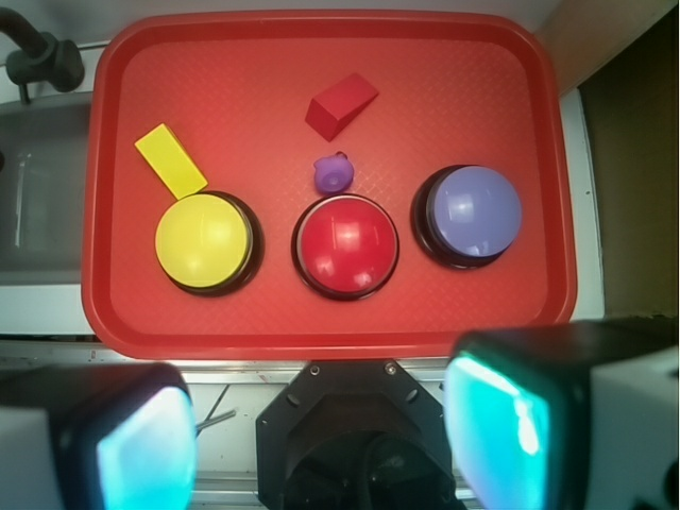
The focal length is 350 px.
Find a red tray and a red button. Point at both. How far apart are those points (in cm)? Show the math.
Red tray: at (117, 308), depth ≈ 28.7 cm
Red button: at (345, 247), depth ≈ 26.1 cm
Gap across the image ≈ 19.6 cm
Depth gap = 28.7 − 26.1 = 2.6 cm
Total distance = √(gap across the image² + depth gap²) = √(19.6² + 2.6²) = 19.8 cm
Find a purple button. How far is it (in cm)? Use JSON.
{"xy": [470, 215], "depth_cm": 26.4}
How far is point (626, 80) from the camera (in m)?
0.27
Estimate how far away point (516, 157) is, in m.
0.30
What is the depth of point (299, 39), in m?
0.31
